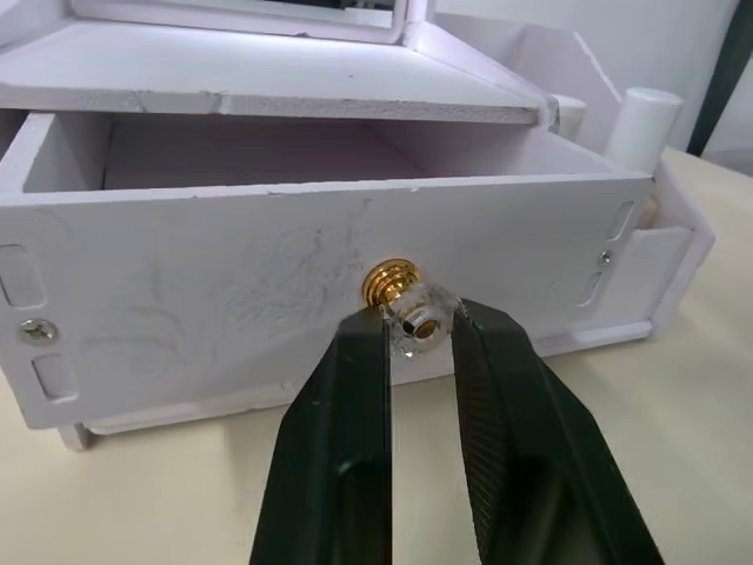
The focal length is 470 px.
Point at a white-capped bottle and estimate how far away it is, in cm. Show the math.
Position in the image: (641, 119)
Edges: (617, 119), (667, 137)
Apparent size = √((667 − 617)² + (137 − 119)²) = 53 px
Real size ≈ 2.3 cm
Distance from the camera = focal length × real size ÷ apparent size = 470 × 2.3 ÷ 53 = 20.4 cm
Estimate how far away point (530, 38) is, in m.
0.32
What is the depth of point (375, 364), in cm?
7.2
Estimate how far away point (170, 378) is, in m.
0.10
